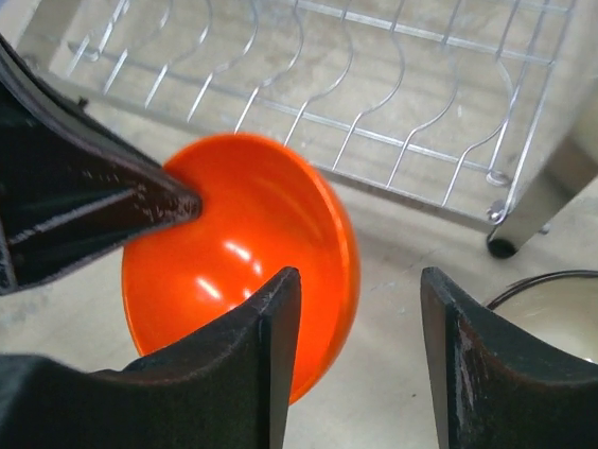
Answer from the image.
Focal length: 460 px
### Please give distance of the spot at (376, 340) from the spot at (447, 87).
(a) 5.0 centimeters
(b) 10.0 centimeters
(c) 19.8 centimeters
(c) 19.8 centimeters

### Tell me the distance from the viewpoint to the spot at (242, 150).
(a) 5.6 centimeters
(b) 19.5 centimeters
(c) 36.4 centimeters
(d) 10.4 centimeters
(b) 19.5 centimeters

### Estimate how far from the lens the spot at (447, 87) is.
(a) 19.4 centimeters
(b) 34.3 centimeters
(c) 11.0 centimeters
(b) 34.3 centimeters

